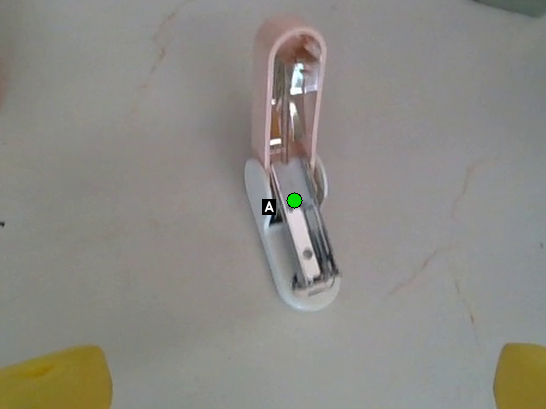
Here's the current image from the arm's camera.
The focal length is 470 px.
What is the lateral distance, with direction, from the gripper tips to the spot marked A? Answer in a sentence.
The arm's lateral step to align the jaws with the spot marked A is 2 millimeters left.
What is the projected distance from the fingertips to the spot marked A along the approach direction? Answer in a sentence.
The gripper's remaining advance to be level with the spot marked A is 99 millimeters.
